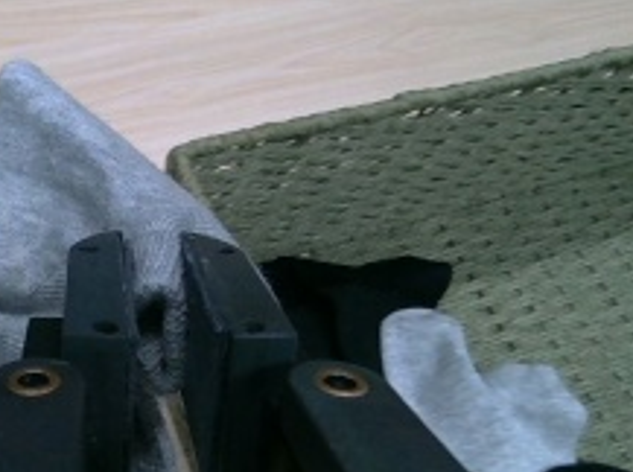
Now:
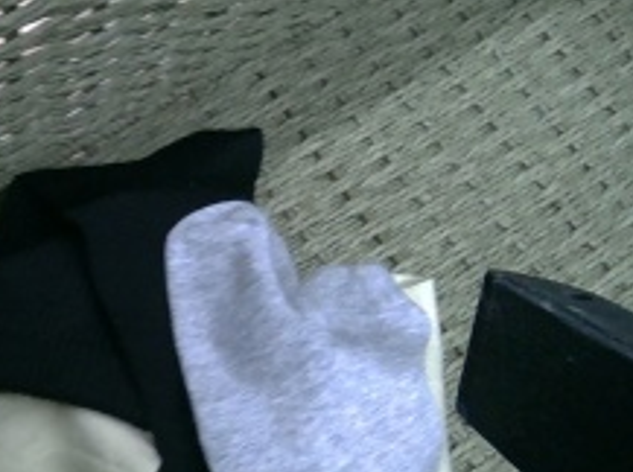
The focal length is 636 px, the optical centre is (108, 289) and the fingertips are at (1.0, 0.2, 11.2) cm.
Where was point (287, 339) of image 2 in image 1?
[481, 404]
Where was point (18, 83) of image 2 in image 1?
[315, 196]
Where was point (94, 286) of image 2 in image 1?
[335, 343]
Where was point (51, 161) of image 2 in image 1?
[288, 254]
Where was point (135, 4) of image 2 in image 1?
[403, 162]
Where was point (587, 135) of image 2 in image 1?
out of view
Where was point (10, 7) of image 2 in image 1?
[347, 149]
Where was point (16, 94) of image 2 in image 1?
[308, 202]
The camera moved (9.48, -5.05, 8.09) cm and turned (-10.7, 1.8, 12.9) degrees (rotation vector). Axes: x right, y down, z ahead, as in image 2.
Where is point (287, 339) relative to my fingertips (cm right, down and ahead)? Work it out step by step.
Same point in image 1: (481, 404)
Lens distortion: small
Without the rotation = (481, 404) rotated by (10.7, -1.8, -12.9) degrees = (456, 202)
Disparity in x = 456 - 287 = 169 px
Pixels from centre = 456 - 108 = 348 px
Depth = (focal length · move right - pixels from centre · move ahead) / disparity = (636 · 9.48 - 348 · 8.09) / 169 = (6029.28 - 2815.32) / 169 = 3213.96 / 169 = 19.0 cm
Right of the camera = (x - centre x) · depth / focal length = (287 - 108) · 19.0 / 636 = 5.3 cm
Down from the camera = (y - centre y) · depth / focal length = (339 - 289) · 19.0 / 636 = 1.5 cm
Offset = (right, down, depth) - fingertips = (5.3, 1.5, 19.0) - (1.0, 0.2, 11.2) = (4.3, 1.3, 7.8) cm
Between the fingers? no
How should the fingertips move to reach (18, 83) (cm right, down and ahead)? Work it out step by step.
Same point in image 1: (315, 196)
Lens distortion: small
Without the rotation = (315, 196) rotated by (10.7, -1.8, -12.9) degrees = (263, 28)
Disparity in x = 263 - 18 = 245 px
Pixels from centre = 263 - 108 = 155 px
Depth = (focal length · move right - pixels from centre · move ahead) / disparity = (636 · 9.48 - 155 · 8.09) / 245 = (6029.28 - 1253.95) / 245 = 4775.33 / 245 = 19.5 cm
Right of the camera = (x - centre x) · depth / focal length = (18 - 108) · 19.5 / 636 = -2.8 cm
Down from the camera = (y - centre y) · depth / focal length = (83 - 289) · 19.5 / 636 = -6.3 cm
Offset = (right, down, depth) - fingertips = (-2.8, -6.3, 19.5) - (1.0, 0.2, 11.2) = (-3.8, -6.5, 8.3) cm
Between the fingers? no
